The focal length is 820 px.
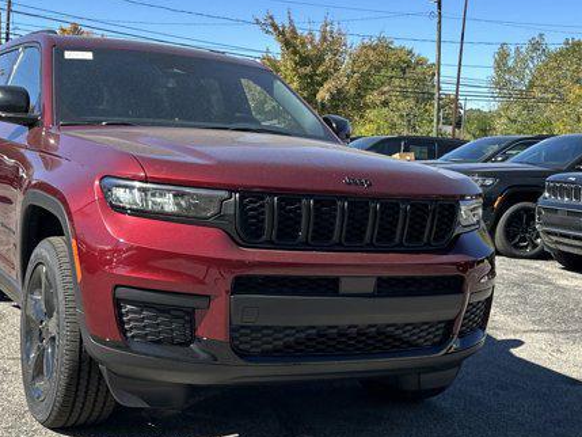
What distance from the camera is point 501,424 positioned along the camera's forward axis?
3.91m

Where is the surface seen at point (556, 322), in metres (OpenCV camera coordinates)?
(2.07, 0.81, 6.42)

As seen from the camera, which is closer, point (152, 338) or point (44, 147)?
point (152, 338)

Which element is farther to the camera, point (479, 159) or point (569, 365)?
point (479, 159)

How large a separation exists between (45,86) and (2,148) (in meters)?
0.49

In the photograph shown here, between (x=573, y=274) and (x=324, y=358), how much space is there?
22.6ft

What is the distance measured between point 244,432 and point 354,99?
36343 mm

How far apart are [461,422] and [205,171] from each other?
6.07 feet

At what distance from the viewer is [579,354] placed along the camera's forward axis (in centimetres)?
539

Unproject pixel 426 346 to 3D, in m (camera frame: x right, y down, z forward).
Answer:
(0.56, 0.53, 3.36)

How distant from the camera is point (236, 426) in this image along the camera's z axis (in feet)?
11.9

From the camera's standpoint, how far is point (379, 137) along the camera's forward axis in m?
17.4

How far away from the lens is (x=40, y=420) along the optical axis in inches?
134

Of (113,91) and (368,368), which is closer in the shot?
(368,368)

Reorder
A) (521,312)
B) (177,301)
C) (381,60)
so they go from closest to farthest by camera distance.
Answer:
(177,301)
(521,312)
(381,60)

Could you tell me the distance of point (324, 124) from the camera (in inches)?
192

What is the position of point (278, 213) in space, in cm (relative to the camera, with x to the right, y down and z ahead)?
(-5, -2, 299)

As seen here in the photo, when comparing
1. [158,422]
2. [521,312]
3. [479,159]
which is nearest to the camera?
[158,422]

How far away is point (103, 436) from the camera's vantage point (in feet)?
11.2

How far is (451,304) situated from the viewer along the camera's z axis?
333cm

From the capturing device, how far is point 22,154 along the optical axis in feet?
12.9

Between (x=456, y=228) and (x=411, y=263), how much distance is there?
37cm

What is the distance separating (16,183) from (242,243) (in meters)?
1.52
